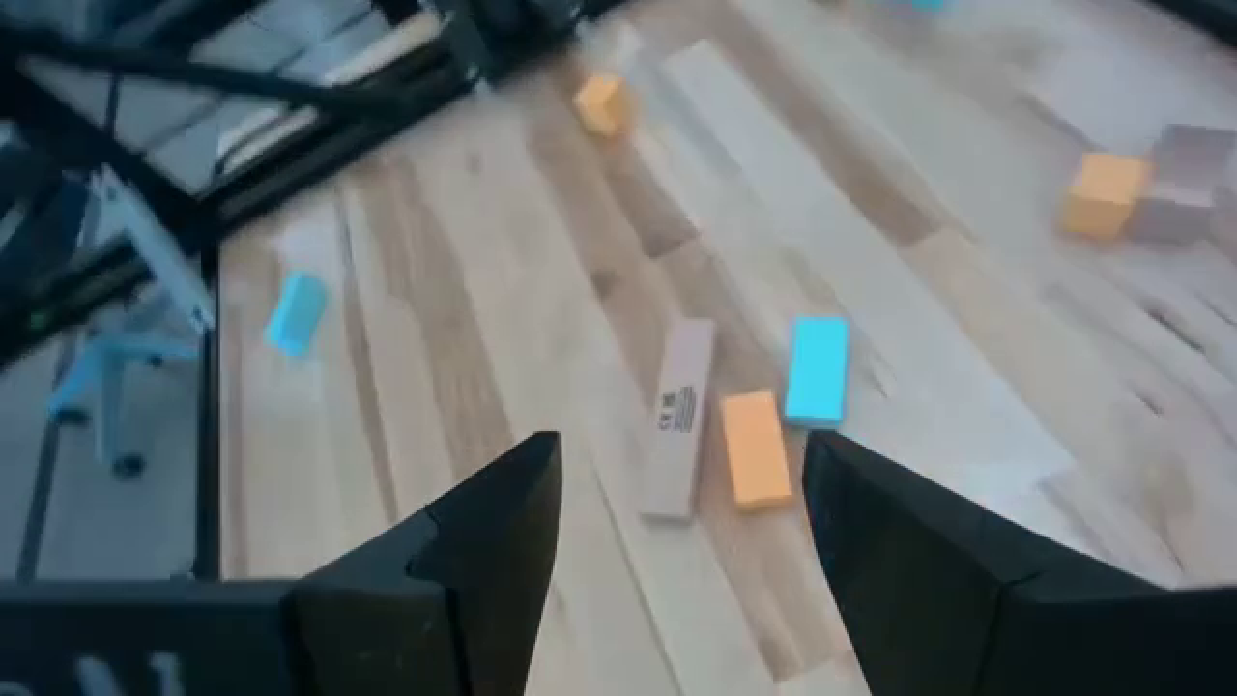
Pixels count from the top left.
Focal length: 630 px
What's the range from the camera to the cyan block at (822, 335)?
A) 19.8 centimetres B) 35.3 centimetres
B)
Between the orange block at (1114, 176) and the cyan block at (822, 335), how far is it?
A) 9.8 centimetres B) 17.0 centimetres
B)
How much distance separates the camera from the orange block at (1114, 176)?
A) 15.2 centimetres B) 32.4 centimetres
B)
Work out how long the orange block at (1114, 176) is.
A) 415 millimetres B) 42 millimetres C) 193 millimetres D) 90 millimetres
B)
